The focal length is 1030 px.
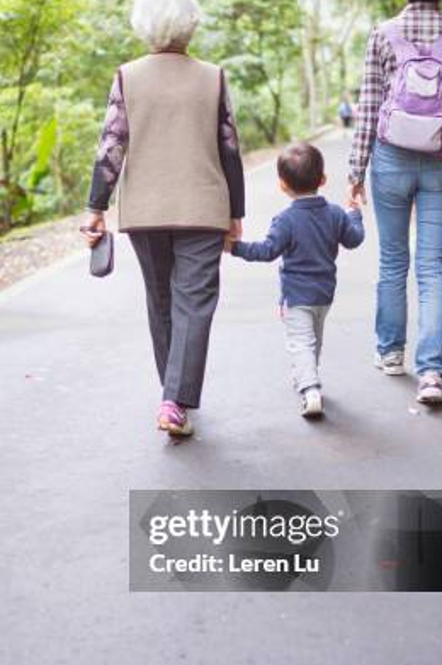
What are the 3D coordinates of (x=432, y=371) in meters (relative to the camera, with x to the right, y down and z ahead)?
(1.10, 0.20, 5.41)

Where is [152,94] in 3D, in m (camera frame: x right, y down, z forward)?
(-0.31, -1.06, 4.66)

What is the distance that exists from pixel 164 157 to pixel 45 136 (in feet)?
38.5

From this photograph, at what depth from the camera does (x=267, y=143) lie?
37271mm

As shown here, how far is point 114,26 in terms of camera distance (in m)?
25.2

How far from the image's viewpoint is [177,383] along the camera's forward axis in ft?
16.0

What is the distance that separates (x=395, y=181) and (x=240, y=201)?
97cm

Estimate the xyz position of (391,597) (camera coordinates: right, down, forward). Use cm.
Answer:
(56, 87, 338)

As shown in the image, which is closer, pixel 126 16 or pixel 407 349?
pixel 407 349

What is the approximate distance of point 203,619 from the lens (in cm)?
324

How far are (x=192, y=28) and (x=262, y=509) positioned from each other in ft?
7.13

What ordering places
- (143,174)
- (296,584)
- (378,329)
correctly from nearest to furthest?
(296,584)
(143,174)
(378,329)

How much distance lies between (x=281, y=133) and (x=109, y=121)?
35.0 m

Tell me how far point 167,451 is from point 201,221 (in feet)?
3.50

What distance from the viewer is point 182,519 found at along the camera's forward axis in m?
4.00

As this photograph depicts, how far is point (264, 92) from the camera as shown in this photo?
39.4m

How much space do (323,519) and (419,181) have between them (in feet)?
7.12

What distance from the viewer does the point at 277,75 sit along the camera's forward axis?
36.5 metres

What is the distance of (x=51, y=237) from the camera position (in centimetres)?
1336

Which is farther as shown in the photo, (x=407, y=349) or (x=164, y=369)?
(x=407, y=349)

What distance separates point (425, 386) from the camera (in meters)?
5.35

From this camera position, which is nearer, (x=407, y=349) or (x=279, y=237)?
(x=279, y=237)

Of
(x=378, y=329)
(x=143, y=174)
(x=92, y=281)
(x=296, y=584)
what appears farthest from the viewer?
(x=92, y=281)
